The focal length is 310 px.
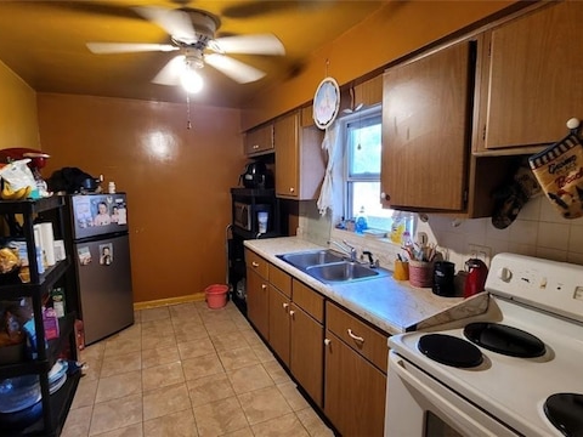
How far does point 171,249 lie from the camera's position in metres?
3.56

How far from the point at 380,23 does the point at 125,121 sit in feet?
8.90

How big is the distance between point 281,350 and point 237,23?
2.16 m

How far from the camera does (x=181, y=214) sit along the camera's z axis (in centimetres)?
358

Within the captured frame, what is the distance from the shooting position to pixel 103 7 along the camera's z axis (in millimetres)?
1489

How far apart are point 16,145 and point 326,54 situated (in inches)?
95.2

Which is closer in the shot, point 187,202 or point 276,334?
point 276,334

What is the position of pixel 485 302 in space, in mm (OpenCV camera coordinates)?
(804, 352, 1361)

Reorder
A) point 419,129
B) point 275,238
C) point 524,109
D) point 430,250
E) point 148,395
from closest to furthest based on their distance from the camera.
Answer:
point 524,109
point 419,129
point 430,250
point 148,395
point 275,238

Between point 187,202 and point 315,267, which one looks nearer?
point 315,267

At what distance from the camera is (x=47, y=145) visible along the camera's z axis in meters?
2.96

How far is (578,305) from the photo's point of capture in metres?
1.10

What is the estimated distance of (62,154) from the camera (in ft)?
9.89

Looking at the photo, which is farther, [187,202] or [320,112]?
[187,202]

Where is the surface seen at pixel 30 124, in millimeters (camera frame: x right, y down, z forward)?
(-2347, -847, 2694)

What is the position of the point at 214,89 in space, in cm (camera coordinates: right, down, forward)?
(-73, -121, 291)

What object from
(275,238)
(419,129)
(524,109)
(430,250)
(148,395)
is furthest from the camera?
(275,238)

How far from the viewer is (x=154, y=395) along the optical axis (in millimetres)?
2072

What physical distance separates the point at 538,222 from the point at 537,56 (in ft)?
2.11

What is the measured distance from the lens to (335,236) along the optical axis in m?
2.59

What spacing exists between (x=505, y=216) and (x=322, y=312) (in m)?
0.99

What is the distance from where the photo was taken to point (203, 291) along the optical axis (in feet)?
12.3

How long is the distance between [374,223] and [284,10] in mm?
1497
